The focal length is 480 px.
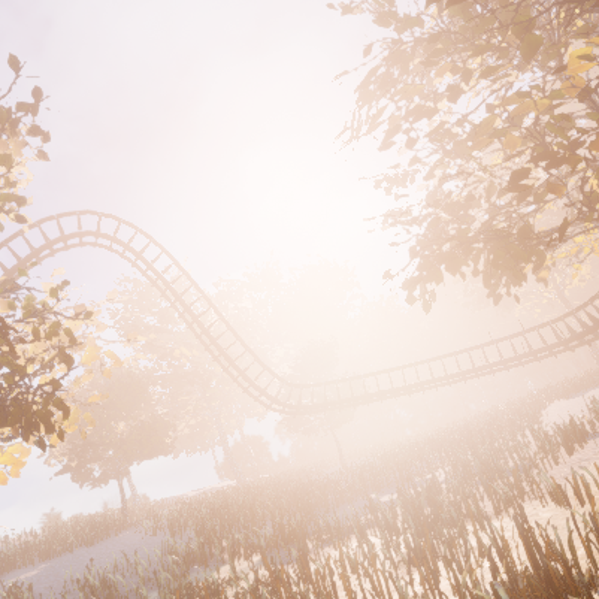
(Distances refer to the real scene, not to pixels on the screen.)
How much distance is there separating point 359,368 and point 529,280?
31.1m

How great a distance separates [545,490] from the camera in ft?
48.0

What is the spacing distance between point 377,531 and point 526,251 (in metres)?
11.0

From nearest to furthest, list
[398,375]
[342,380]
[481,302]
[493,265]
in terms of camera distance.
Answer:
[493,265], [342,380], [481,302], [398,375]

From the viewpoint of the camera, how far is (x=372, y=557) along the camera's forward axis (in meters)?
10.7

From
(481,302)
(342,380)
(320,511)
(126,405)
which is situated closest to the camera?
(320,511)

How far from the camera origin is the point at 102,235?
30.4 metres

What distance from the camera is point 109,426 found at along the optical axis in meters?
42.5

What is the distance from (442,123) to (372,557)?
1105 centimetres

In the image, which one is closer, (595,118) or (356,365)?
(595,118)

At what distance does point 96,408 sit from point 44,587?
1910cm

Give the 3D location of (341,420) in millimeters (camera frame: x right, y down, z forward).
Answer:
(4202, 11424, 45200)

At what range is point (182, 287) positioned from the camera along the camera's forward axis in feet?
198

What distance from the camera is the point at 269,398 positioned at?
1191 inches

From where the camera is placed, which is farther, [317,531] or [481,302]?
[481,302]

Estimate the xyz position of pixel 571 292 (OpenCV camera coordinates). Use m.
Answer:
(40.53, -1.10, 67.60)

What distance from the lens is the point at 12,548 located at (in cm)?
3622

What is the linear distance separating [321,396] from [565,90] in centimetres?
3313

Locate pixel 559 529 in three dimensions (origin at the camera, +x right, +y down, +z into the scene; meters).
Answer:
(6.39, 5.62, 11.27)

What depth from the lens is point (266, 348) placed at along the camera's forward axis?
5491cm

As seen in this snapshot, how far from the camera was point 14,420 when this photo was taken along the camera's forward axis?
11.0 metres

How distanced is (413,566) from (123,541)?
86.4ft

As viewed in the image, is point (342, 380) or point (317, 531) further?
point (342, 380)
